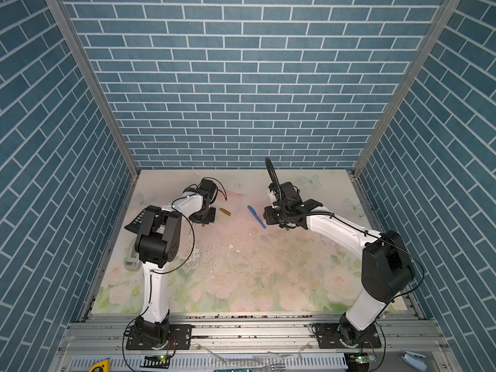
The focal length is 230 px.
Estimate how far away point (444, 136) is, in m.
0.744
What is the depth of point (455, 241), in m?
0.706
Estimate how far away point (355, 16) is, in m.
0.744
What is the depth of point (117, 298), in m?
0.835
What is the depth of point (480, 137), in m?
0.637
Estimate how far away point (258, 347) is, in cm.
74.4
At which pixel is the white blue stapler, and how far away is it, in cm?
(418, 362), 70.0 cm
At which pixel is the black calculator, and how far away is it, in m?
(134, 227), 0.986 m
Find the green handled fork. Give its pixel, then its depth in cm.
(270, 370), 69.0 cm
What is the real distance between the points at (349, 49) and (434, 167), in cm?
50.2
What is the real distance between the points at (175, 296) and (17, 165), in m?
0.610
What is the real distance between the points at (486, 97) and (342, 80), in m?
0.423
